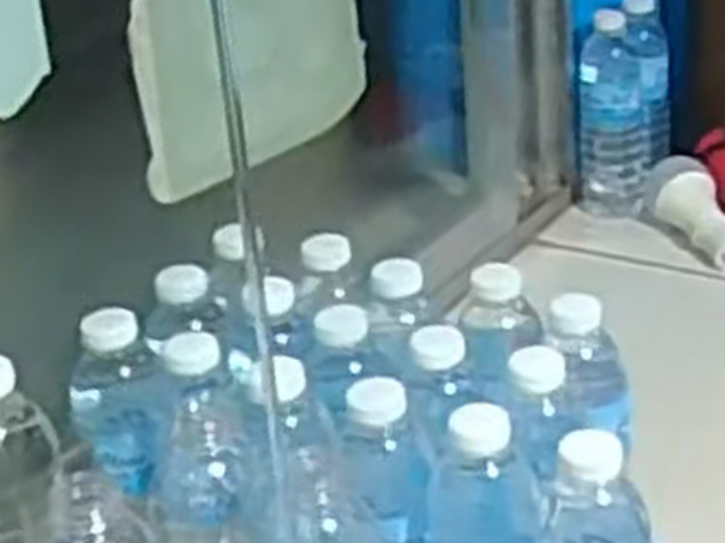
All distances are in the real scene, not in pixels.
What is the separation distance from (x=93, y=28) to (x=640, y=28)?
0.552 m

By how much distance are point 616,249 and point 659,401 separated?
0.162m

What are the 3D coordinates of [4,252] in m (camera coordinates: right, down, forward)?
(-0.257, -0.015, 1.030)

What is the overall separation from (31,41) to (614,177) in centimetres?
68.7

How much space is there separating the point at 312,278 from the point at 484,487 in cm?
23.4

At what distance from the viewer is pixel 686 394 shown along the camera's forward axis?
118.1 cm

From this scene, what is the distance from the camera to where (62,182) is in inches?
40.01

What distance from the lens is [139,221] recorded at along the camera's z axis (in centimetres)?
100.7

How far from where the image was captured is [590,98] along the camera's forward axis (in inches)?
50.48

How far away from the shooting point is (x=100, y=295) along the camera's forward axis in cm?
103.3

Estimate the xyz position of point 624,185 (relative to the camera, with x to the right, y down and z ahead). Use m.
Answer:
(0.260, -0.085, 1.339)

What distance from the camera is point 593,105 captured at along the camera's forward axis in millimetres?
1287

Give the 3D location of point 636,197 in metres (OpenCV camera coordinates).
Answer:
(0.273, -0.073, 1.345)

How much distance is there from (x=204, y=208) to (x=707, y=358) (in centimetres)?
48.6

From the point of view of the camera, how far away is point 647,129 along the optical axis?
1.319 m

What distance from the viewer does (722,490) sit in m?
1.218

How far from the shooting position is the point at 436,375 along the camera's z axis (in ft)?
2.585
